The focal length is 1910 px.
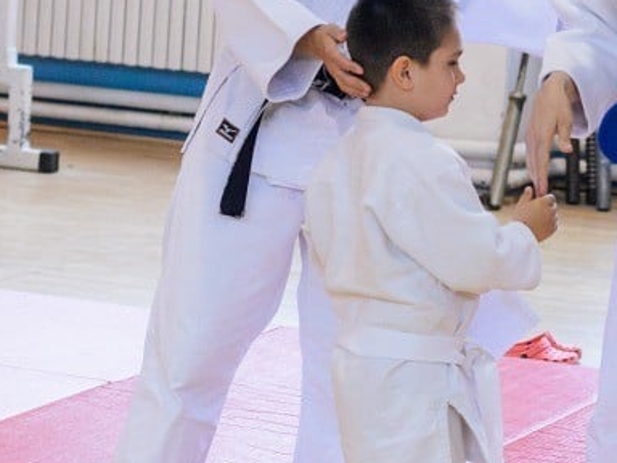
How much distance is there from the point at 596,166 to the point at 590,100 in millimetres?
4577

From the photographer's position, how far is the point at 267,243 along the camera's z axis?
271cm

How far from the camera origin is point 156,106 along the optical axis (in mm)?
8102

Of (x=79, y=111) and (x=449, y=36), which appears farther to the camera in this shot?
(x=79, y=111)

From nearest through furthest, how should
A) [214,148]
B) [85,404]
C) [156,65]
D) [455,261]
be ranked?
1. [455,261]
2. [214,148]
3. [85,404]
4. [156,65]

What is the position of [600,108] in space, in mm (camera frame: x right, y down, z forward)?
(402, -169, 2612)

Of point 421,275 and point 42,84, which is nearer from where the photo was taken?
point 421,275

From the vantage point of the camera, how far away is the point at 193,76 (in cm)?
811

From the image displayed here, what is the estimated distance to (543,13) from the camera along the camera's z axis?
2.85m

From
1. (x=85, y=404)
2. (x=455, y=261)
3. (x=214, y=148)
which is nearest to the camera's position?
(x=455, y=261)

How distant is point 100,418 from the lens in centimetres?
389

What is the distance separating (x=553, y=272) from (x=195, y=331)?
3322mm

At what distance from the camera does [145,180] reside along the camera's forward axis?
719 cm

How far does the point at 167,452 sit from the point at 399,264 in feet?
1.76

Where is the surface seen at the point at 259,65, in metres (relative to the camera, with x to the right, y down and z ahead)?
(-0.07, -0.23, 2.61)

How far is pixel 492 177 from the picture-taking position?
23.0ft

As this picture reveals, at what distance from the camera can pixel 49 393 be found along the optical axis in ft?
13.4

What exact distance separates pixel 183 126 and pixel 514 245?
18.8ft

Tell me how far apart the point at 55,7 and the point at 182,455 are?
5.67 meters

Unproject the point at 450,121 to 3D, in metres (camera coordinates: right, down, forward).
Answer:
(0.54, -0.42, 7.22)

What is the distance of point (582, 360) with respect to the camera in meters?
4.80

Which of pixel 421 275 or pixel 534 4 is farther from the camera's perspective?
pixel 534 4

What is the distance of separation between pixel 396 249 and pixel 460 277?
0.29 ft
